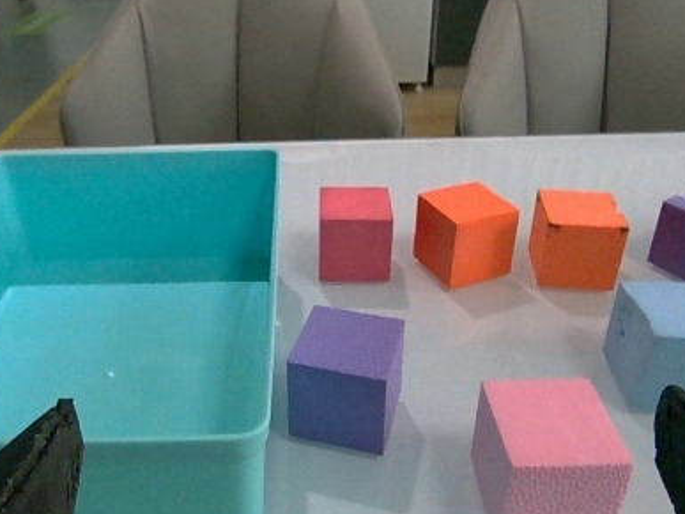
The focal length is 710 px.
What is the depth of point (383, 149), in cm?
84.5
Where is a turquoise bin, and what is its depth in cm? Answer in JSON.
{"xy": [105, 280], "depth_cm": 59.8}
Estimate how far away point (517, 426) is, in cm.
35.7
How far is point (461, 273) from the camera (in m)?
0.568
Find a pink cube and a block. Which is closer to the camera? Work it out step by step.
Pink cube: pixel (358, 218), depth ≈ 55.9 cm
Block: pixel (551, 456), depth ≈ 33.9 cm
Depths: 33.9 < 55.9
Closer: block
